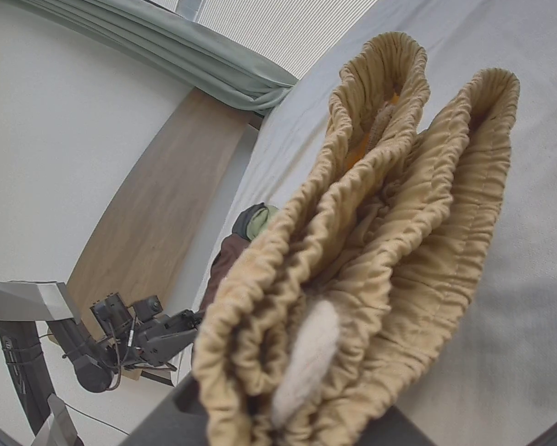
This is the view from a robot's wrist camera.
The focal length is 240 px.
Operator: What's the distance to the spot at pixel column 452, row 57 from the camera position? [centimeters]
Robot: 26.1
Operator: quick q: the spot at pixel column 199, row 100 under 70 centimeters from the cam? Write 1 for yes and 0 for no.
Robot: 0
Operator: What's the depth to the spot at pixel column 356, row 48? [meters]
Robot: 0.620
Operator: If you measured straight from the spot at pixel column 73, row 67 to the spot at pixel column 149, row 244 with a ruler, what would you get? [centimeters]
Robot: 115.2
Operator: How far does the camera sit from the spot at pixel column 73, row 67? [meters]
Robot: 0.903
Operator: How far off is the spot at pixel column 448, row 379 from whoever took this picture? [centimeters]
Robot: 14.9
